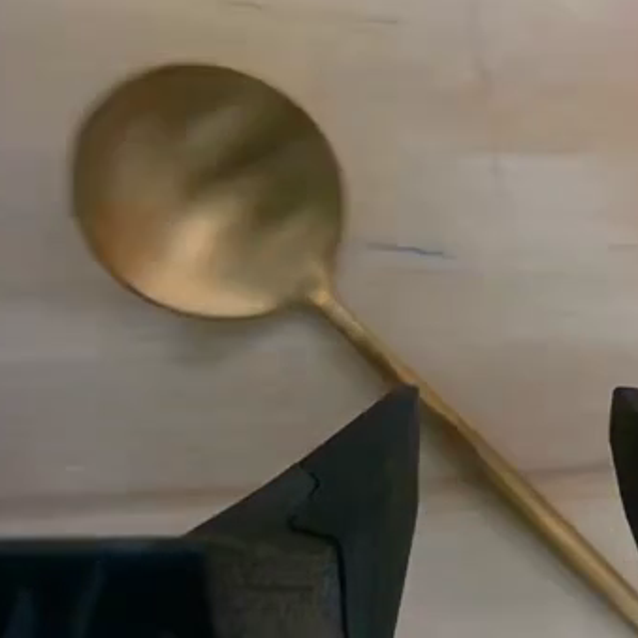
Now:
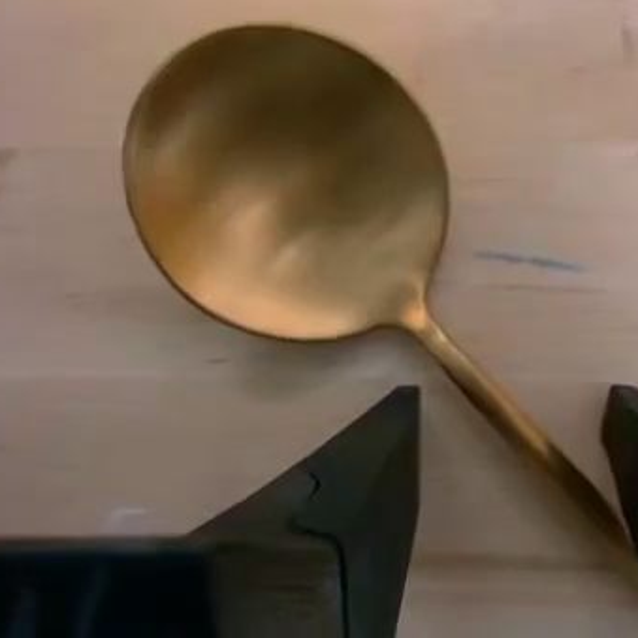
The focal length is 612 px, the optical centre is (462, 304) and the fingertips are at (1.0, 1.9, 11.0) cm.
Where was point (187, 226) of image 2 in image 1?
[128, 229]
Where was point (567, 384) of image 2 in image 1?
[444, 345]
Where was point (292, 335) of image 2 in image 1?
[218, 315]
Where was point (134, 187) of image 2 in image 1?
[79, 195]
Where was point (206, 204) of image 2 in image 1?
[142, 210]
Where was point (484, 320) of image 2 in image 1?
[375, 297]
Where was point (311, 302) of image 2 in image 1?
[233, 286]
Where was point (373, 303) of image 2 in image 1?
[285, 286]
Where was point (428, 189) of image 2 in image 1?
[326, 193]
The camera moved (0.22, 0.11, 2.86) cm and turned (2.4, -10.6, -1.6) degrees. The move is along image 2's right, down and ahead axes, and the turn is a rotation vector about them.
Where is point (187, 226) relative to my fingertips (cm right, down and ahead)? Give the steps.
Match in image 1: (128, 229)
Lens distortion: small
Without the rotation = (128, 229) rotated by (-2.4, 10.6, 1.6) degrees = (266, 253)
Disparity in x = 266 - 187 = 79 px
Pixels from centre = 266 - 462 = -196 px
Depth = (focal length · move right - pixels from centre · move ahead) / disparity = (612 · 0.22 - (-196) · 2.86) / 79 = (134.64 - (-560.56)) / 79 = 695.2 / 79 = 8.8 cm
Right of the camera = (x - centre x) · depth / focal length = (187 - 462) · 8.8 / 612 = -4.0 cm
Down from the camera = (y - centre y) · depth / focal length = (226 - 304) · 8.8 / 612 = -1.1 cm
Offset = (right, down, depth) - fingertips = (-4.0, -1.1, 8.8) - (1.0, 1.9, 11.0) = (-5.0, -3.0, -2.2) cm
Is that point where the fingertips would close? no
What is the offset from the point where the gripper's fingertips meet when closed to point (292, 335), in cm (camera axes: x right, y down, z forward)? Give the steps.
Match in image 1: (218, 315)
Lens distortion: small
Without the rotation = (218, 315) rotated by (-2.4, 10.6, 1.6) degrees = (341, 335)
Disparity in x = 341 - 292 = 49 px
Pixels from centre = 341 - 462 = -121 px
Depth = (focal length · move right - pixels from centre · move ahead) / disparity = (612 · 0.22 - (-121) · 2.86) / 49 = (134.64 - (-346.06)) / 49 = 480.7 / 49 = 9.8 cm
Right of the camera = (x - centre x) · depth / focal length = (292 - 462) · 9.8 / 612 = -2.7 cm
Down from the camera = (y - centre y) · depth / focal length = (335 - 304) · 9.8 / 612 = 0.5 cm
Offset = (right, down, depth) - fingertips = (-2.7, 0.5, 9.8) - (1.0, 1.9, 11.0) = (-3.7, -1.4, -1.2) cm
Is that point where the fingertips would close? maybe
